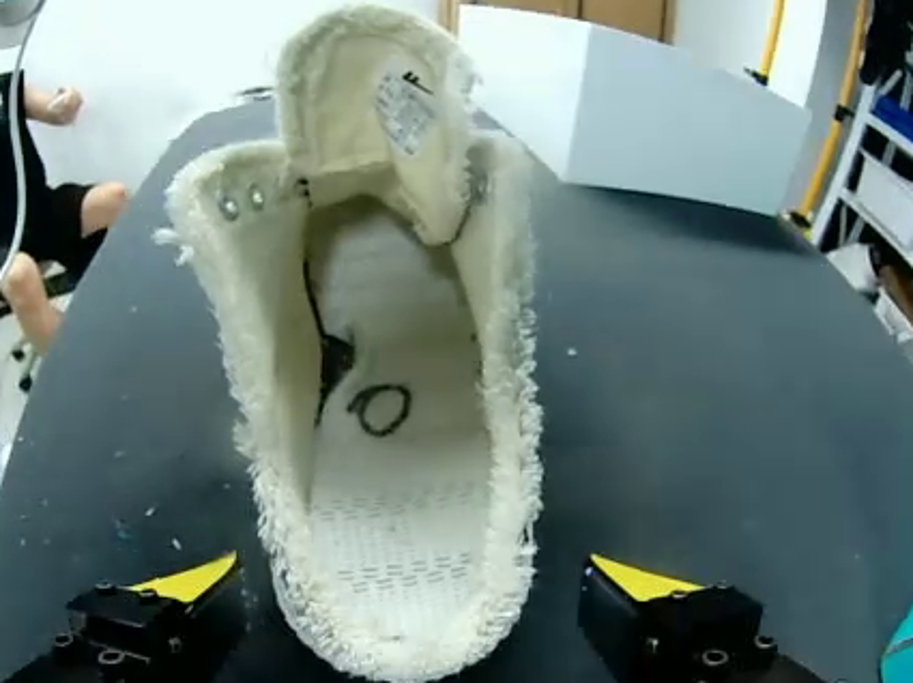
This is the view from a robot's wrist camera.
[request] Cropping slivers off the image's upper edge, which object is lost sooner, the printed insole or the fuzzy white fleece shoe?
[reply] The fuzzy white fleece shoe
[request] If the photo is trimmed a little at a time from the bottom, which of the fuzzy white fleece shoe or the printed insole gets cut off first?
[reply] The printed insole
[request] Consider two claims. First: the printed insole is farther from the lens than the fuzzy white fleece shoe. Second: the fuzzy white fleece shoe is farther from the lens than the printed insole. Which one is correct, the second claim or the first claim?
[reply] The second claim
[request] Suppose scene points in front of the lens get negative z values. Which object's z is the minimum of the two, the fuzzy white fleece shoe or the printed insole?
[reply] The fuzzy white fleece shoe
